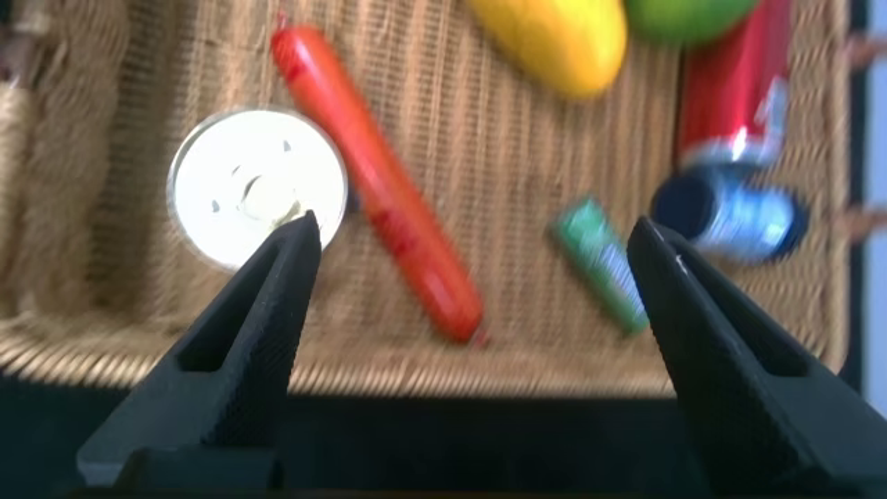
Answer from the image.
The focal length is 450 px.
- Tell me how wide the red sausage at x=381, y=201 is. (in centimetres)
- I'd say 2.6 centimetres.
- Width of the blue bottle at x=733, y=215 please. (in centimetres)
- My estimate is 4.5 centimetres.
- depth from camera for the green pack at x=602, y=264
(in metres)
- Depth: 0.251 metres.
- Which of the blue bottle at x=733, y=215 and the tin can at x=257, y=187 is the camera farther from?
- The blue bottle is more distant.
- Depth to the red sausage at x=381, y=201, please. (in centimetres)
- About 20.9 centimetres.
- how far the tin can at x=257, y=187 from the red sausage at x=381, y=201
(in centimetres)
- 5.6 centimetres
